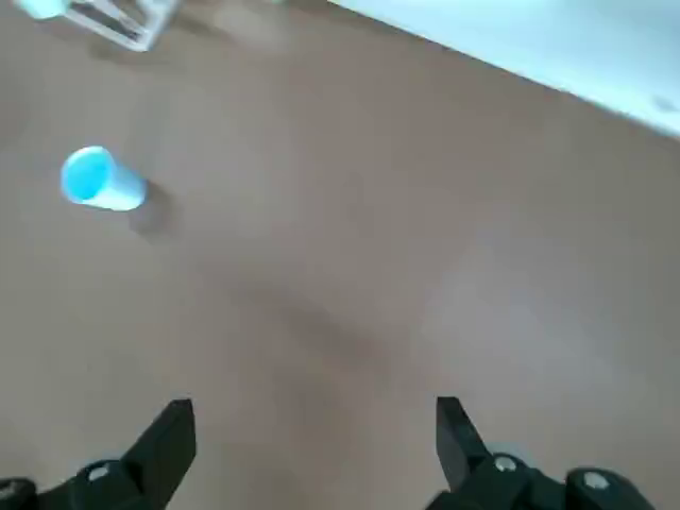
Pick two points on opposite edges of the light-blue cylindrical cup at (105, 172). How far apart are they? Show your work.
Actual span ≈ 7.5 cm
Edges: (99, 206), (109, 152)
Apparent span = sqrt((109 - 99)^2 + (206 - 152)^2) = 55 px
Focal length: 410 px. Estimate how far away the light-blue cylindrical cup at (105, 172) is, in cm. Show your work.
Distance from the camera = focal length * actual span / apparent span = 410 * 7.5 / 55 = 55.9 cm
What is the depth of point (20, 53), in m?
0.709
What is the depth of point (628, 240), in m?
0.468
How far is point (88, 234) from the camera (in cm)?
61.8
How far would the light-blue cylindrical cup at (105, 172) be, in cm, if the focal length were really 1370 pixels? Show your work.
Distance from the camera = focal length * actual span / apparent span = 1370 * 7.5 / 55 = 186.8 cm
